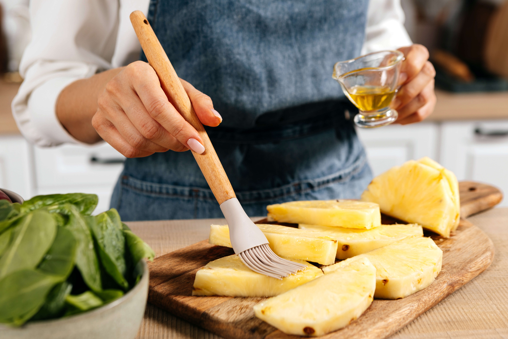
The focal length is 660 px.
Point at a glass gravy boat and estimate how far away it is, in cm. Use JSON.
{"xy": [371, 85], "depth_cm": 66.8}
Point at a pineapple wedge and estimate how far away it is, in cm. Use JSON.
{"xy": [287, 242], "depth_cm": 55.3}
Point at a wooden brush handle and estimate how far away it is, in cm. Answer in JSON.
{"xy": [182, 106], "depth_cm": 55.8}
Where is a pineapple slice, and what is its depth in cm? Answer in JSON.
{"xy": [246, 279], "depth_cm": 51.8}
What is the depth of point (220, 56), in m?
0.71
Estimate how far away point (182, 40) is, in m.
0.72
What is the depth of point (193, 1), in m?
0.70
